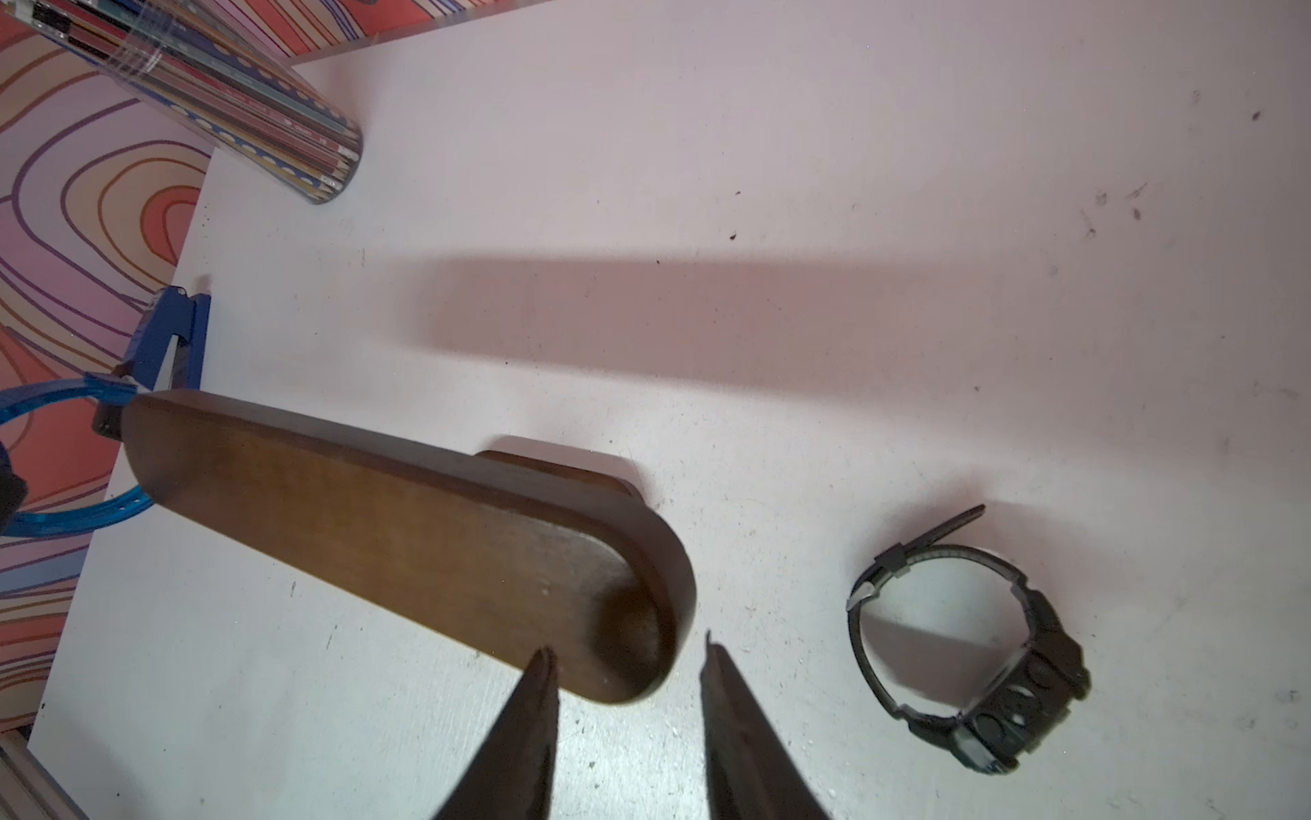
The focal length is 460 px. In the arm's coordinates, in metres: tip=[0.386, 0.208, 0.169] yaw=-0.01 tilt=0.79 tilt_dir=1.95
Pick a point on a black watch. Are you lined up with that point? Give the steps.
Black watch: pixel (1004, 724)
Going straight down, the gripper lands at: (642, 666)
Offset right in the picture ~ 0.092 m
Offset up in the picture ~ -0.031 m
Picture right, in the arm's axes = (cos(yaw), sin(yaw)) = (cos(-0.01), sin(-0.01)) = (1.000, -0.010)
Picture up, in the arm's axes = (-sin(yaw), cos(yaw)) = (0.010, 1.000)
Move = offset right * picture right + offset up * picture up = 0.092 * (1.000, -0.010) + (-0.031) * (0.010, 1.000) = (0.092, -0.032) m
New position = tip + move = (0.386, 0.208) + (0.092, -0.032) = (0.478, 0.176) m
Length of the move = sqrt(0.092**2 + (-0.032)**2) = 0.097 m
Lined up (within 0.02 m)? 0.097 >= 0.02, so no
